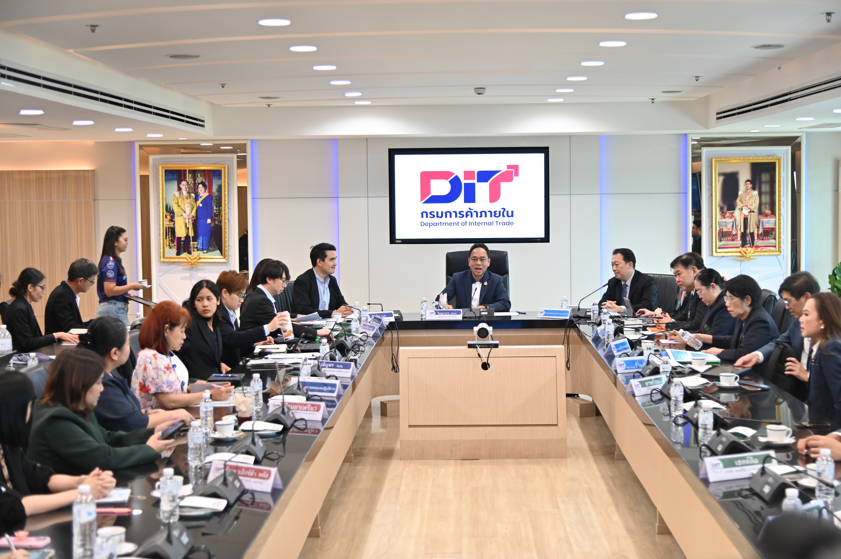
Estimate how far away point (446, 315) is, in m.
10.12
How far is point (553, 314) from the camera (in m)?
10.09
